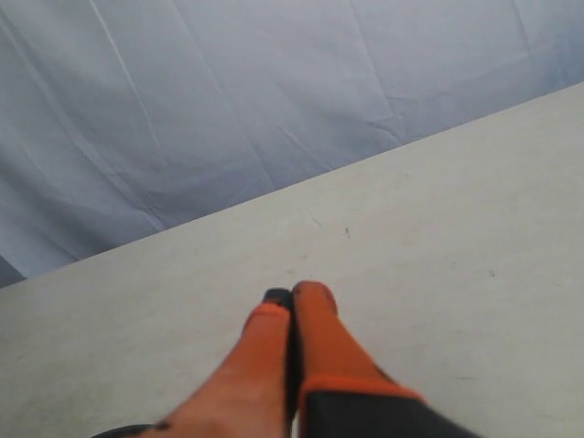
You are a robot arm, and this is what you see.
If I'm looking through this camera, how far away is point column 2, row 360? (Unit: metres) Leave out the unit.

0.639

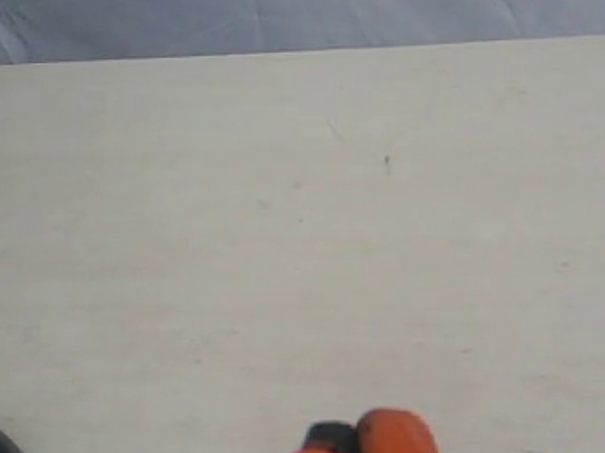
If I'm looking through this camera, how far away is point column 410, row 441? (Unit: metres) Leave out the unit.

0.106

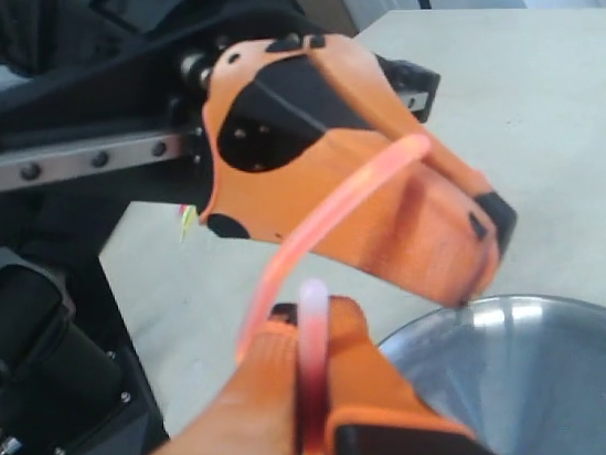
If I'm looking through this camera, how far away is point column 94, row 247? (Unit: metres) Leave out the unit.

0.866

